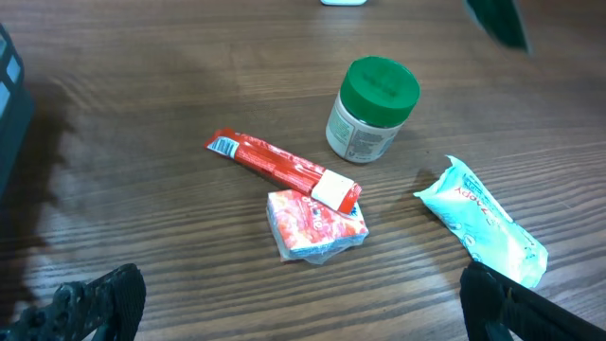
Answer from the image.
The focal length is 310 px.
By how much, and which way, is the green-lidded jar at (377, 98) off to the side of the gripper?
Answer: Right 6.0 centimeters
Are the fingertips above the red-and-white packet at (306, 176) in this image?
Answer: No
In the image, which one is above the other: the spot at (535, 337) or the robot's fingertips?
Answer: The robot's fingertips
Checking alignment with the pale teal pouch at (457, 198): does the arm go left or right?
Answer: Right
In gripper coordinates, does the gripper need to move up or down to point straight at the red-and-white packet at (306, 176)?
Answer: Down
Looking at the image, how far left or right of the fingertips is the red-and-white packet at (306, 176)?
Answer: Right 0.2 centimeters
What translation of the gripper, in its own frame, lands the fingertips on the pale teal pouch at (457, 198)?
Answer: Right 13.6 centimeters / down 6.8 centimeters / forward 16.1 centimeters
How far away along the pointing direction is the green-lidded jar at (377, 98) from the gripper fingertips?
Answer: 18.1 centimeters
